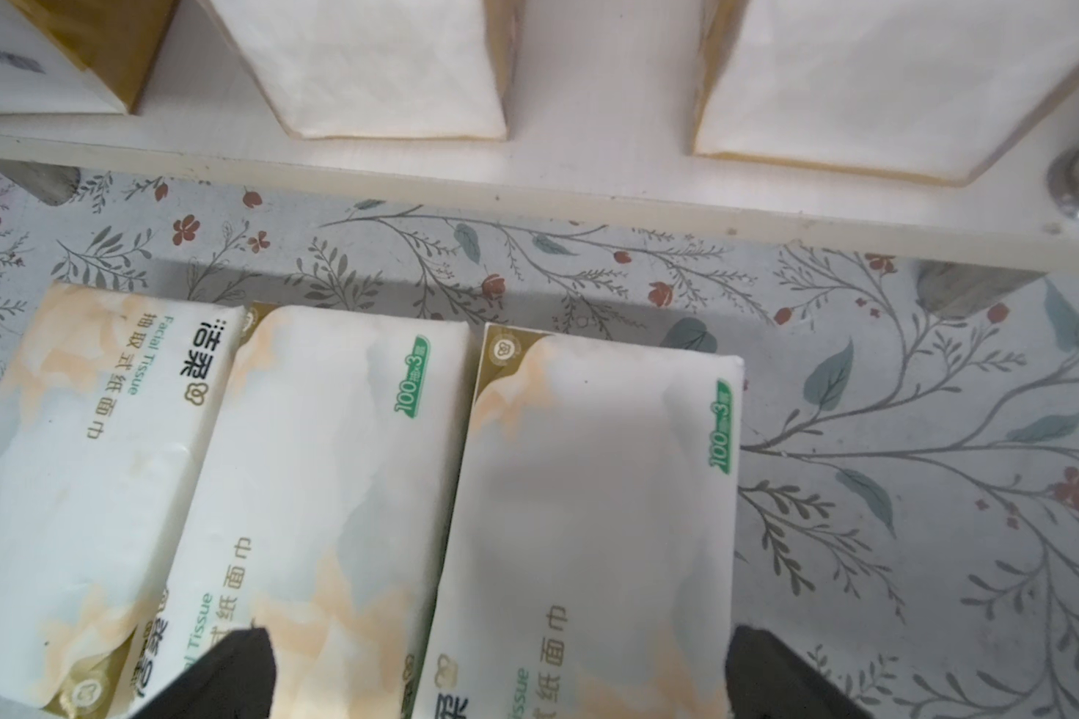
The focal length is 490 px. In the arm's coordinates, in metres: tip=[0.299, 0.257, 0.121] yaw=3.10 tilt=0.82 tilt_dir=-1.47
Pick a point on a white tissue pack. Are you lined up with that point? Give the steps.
White tissue pack: pixel (571, 709)
Where the gripper would land if it went straight down: (526, 634)
Error right in the image ≈ 0.012 m
Error up in the image ≈ -0.018 m
Image right, in the arm's axes = (cos(yaw), sin(yaw)) = (cos(3.10), sin(3.10)) = (-0.999, 0.042)
Image up, in the arm's axes = (-sin(yaw), cos(yaw)) = (-0.042, -0.999)
Move = error right · image right + error up · image up = 0.012 · (-0.999, 0.042) + (-0.018) · (-0.042, -0.999) = (-0.011, 0.018) m
Target = tip + move = (0.299, 0.257) + (-0.011, 0.018) = (0.288, 0.275) m
Distance to move = √((-0.011)² + 0.018²) = 0.021 m
Lined up (within 0.02 m)? 0.021 ≥ 0.02, so no
